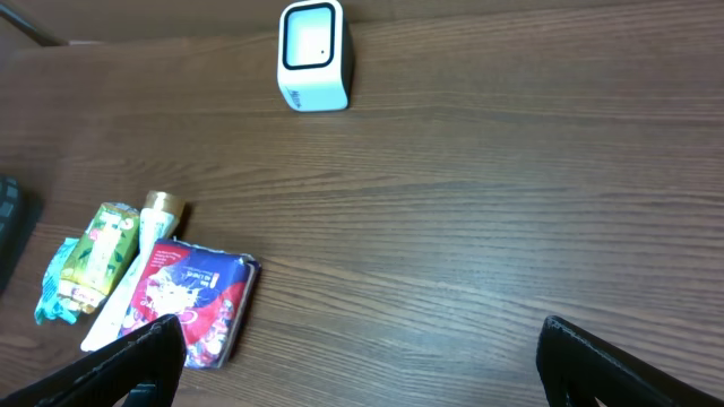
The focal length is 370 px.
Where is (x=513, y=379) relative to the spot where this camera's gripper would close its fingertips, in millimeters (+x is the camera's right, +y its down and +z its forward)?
(144, 131, 245)

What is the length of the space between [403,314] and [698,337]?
25.7cm

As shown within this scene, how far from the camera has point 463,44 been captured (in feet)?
1.622

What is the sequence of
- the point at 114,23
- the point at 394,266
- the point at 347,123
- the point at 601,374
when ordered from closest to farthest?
1. the point at 601,374
2. the point at 394,266
3. the point at 347,123
4. the point at 114,23

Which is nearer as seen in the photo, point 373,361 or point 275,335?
point 373,361

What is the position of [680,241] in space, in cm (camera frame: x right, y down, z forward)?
(30.5, 3.8, 34.4)

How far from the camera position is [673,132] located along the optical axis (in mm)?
381

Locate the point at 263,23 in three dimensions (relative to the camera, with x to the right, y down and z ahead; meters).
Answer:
(-0.160, -0.299, 0.612)

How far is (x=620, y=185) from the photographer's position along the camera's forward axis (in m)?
0.376

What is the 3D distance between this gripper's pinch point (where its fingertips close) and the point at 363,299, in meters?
0.319

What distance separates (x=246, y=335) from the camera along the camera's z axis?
16.79 inches

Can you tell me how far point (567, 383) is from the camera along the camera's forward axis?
8.2cm

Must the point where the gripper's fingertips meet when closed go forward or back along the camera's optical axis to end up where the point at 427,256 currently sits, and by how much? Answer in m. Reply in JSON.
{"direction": "forward", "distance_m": 0.309}

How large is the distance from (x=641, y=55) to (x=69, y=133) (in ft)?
2.898

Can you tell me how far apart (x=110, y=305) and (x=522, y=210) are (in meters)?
0.500

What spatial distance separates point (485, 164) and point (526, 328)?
0.181m

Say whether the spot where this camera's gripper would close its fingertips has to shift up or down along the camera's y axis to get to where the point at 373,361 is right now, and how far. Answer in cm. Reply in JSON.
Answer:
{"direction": "down", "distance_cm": 13.1}

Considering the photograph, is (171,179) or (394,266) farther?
(171,179)

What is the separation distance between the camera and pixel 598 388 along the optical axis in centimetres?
7.2

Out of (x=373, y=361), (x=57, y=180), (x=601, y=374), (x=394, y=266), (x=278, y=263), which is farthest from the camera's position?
(x=57, y=180)

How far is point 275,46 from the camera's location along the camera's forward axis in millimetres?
593

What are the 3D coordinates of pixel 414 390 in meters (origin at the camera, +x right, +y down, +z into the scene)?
(0.055, 0.186, 0.359)

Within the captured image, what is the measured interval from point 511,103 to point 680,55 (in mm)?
184

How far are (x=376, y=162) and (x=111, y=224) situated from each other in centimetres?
35.8

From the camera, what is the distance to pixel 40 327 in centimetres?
51.4

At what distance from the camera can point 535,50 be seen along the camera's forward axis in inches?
18.15
